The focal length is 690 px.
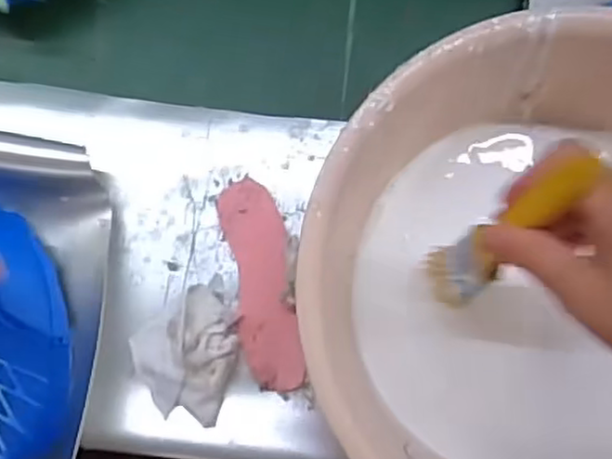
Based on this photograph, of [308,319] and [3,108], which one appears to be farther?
[3,108]

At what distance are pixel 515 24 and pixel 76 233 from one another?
318 mm

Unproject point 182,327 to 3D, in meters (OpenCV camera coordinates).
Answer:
(-0.084, 0.067, 0.467)

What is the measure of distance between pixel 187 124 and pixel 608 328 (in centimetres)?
33.6

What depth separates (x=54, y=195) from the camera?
49.1 centimetres

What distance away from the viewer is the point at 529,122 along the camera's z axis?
47.6 centimetres

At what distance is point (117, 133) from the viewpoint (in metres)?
0.52

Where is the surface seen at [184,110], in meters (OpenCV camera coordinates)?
(-0.092, -0.090, 0.528)

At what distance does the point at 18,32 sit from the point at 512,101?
39.0 centimetres

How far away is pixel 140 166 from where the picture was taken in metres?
0.51

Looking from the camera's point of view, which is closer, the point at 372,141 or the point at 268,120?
the point at 372,141

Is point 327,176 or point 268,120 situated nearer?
point 327,176

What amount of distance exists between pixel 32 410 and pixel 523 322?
0.32 meters

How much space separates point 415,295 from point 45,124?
29.7cm

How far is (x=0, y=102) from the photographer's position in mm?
527

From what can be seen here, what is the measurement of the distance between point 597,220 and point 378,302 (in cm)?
19.5

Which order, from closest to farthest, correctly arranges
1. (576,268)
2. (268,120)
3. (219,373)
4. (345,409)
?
(576,268)
(345,409)
(219,373)
(268,120)

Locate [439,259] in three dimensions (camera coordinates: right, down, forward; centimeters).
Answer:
(8.3, 1.9, 42.7)

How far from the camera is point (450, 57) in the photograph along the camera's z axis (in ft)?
1.28

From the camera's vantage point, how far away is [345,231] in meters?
0.43

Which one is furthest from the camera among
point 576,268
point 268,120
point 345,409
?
point 268,120

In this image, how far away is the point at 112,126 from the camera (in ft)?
1.71

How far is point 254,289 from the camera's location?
0.49m
